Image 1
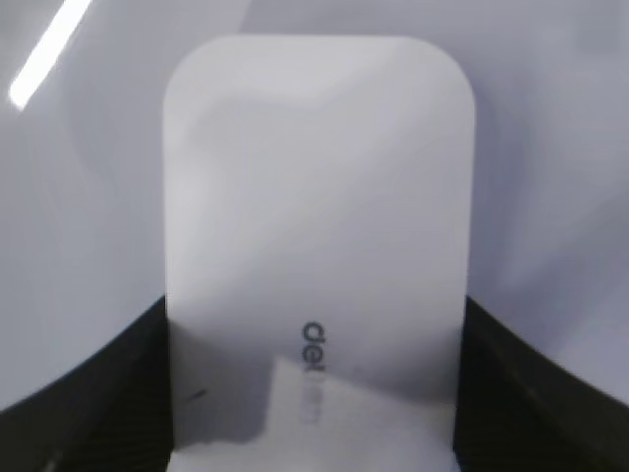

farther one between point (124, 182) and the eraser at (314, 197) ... point (124, 182)
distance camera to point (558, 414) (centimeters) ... 6.9
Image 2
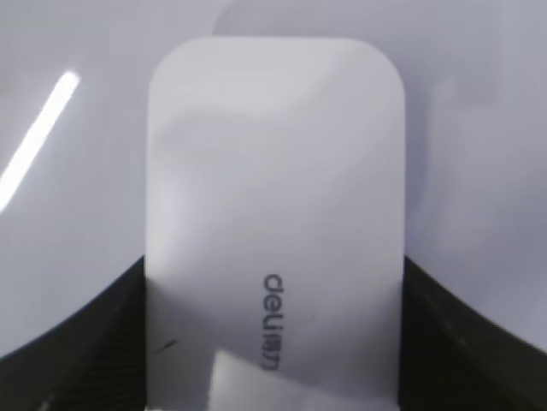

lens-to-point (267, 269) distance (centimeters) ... 9.5
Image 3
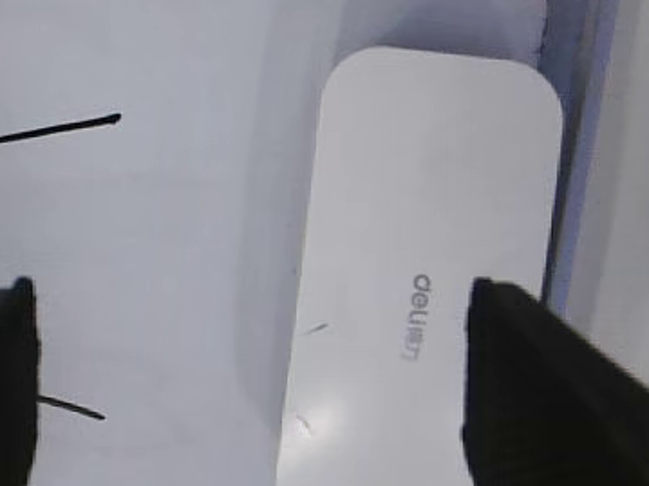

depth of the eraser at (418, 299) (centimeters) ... 22.8
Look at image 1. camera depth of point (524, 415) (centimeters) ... 7.4
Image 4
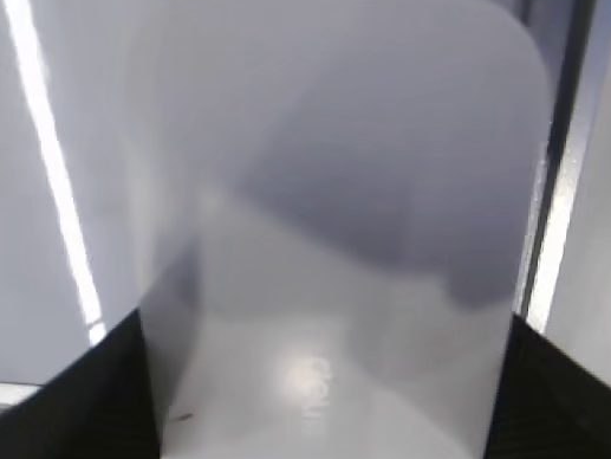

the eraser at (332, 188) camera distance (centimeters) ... 8.9
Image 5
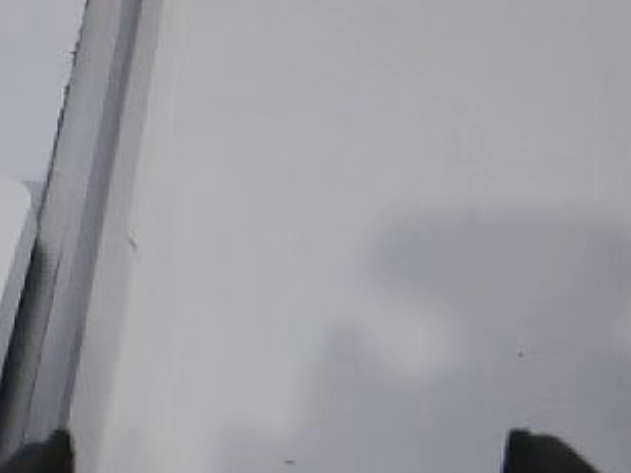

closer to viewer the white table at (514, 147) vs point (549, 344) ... point (549, 344)
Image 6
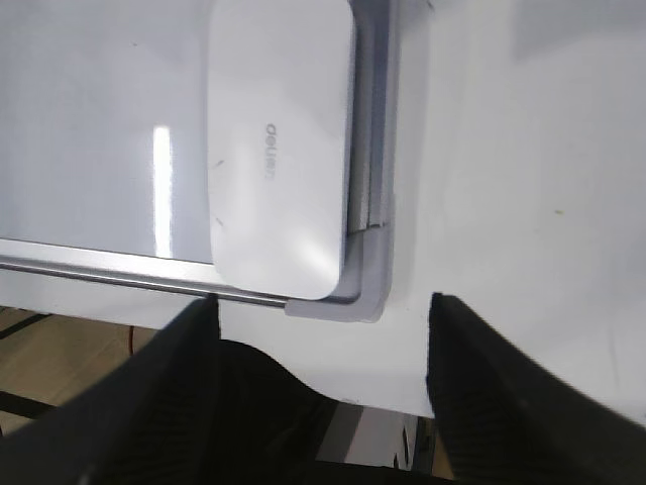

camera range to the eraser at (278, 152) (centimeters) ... 20.7
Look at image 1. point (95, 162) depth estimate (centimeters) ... 13.0
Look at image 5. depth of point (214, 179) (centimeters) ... 39.5
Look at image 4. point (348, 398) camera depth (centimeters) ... 10.3
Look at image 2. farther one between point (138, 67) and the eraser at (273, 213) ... point (138, 67)
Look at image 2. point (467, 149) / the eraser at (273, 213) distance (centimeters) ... 7.1
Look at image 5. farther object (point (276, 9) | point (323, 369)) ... point (276, 9)
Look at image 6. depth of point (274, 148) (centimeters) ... 20.7
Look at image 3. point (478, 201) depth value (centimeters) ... 22.4
